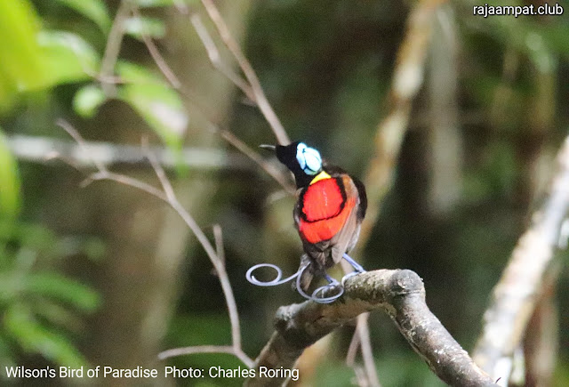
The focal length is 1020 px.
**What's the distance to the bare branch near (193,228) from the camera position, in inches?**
39.9 inches

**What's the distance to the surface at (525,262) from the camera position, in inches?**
42.6 inches

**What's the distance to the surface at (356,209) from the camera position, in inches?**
28.2 inches

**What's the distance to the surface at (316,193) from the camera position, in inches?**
28.1 inches

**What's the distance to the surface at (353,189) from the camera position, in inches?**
28.3 inches

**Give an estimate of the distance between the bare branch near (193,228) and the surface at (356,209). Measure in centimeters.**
33.1 centimeters

